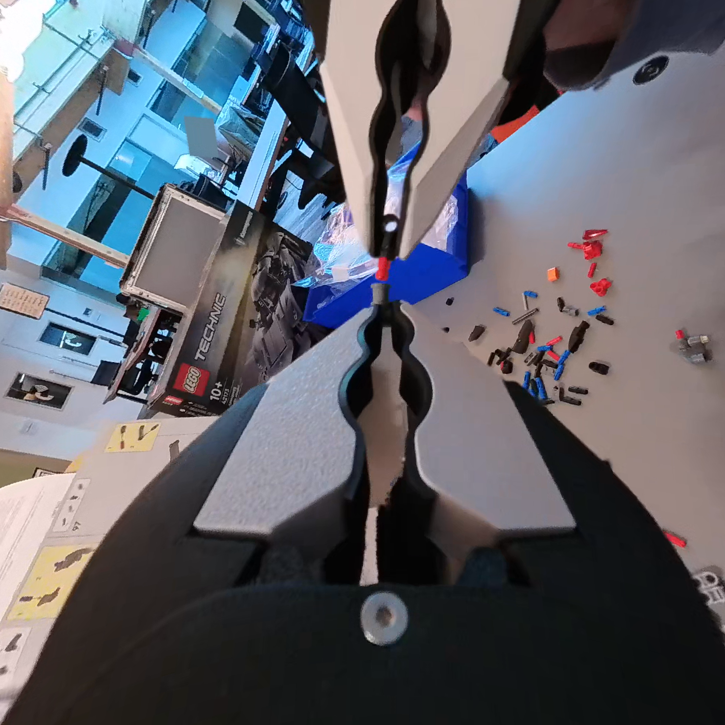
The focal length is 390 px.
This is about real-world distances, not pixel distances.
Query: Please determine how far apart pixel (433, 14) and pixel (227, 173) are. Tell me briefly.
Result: Close to 535.6 centimeters.
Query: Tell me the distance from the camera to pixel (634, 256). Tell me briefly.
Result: Its depth is about 34.9 centimeters.
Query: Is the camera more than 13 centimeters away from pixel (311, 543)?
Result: No
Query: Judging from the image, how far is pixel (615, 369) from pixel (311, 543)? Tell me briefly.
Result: About 34.8 centimeters apart.
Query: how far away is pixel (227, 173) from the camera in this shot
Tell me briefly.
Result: Roughly 474.3 centimeters.
